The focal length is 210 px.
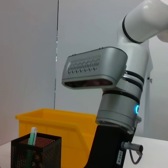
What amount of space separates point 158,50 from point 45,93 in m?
2.092

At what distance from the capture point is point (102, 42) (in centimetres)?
91.9

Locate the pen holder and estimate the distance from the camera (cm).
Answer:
(37,151), 37.2 cm

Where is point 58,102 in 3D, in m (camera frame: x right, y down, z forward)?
(-0.117, 0.088, 0.992)

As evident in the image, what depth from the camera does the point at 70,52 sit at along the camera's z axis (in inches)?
38.02

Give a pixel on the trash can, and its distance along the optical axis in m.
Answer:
[65, 127], 0.513 m

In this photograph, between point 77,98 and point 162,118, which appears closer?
point 77,98

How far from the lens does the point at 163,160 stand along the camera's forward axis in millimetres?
618

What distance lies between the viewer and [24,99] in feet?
2.545

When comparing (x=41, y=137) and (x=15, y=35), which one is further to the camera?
(x=15, y=35)

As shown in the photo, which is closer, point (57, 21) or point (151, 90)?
point (57, 21)

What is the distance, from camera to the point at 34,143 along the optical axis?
1.425 feet

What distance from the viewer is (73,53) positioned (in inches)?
37.85

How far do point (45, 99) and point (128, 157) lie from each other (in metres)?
0.441

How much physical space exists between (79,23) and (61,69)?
0.218m

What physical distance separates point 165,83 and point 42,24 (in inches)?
83.39

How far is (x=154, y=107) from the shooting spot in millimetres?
2672

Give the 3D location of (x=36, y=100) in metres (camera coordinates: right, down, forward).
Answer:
(-0.192, 0.067, 0.851)

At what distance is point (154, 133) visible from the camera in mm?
2667
